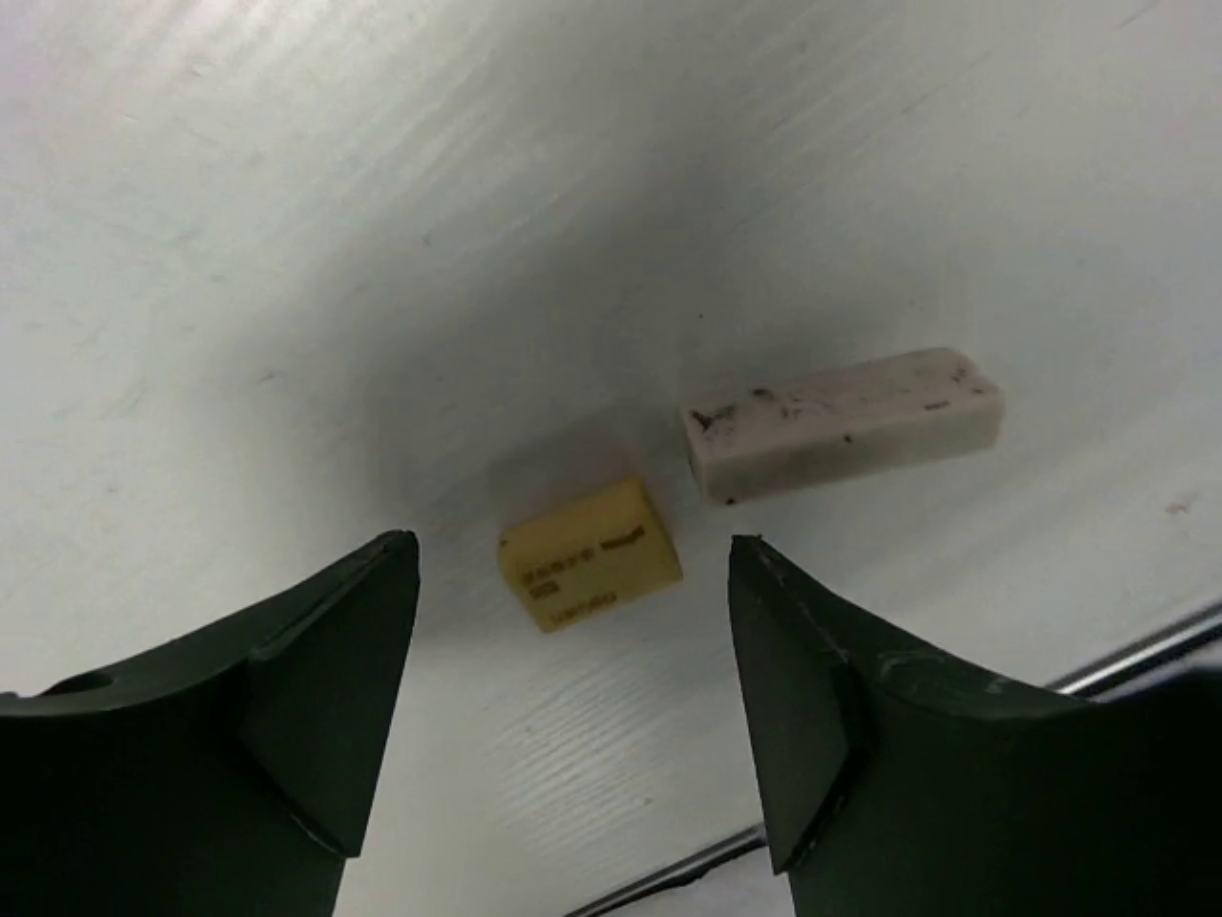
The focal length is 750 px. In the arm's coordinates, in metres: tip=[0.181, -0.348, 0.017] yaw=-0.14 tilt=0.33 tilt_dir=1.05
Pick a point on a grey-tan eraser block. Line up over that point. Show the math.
Grey-tan eraser block: at (909, 409)
Going straight down, the gripper lands at: (569, 550)
Offset right in the picture ≈ 0.059 m
Offset up in the picture ≈ 0.033 m
Picture right, in the arm's axes = (cos(yaw), sin(yaw)) = (cos(-0.14), sin(-0.14)) = (0.990, -0.140)
Picture up, in the arm's axes = (-sin(yaw), cos(yaw)) = (0.140, 0.990)
Move = offset right * picture right + offset up * picture up = 0.059 * (0.990, -0.140) + 0.033 * (0.140, 0.990) = (0.063, 0.024) m
New position = tip + move = (0.181, -0.348) + (0.063, 0.024) = (0.244, -0.324) m
Length of the move = sqrt(0.063^2 + 0.024^2) = 0.067 m
Lined up to begin with (within 0.02 m)? 0.067 >= 0.02, so no
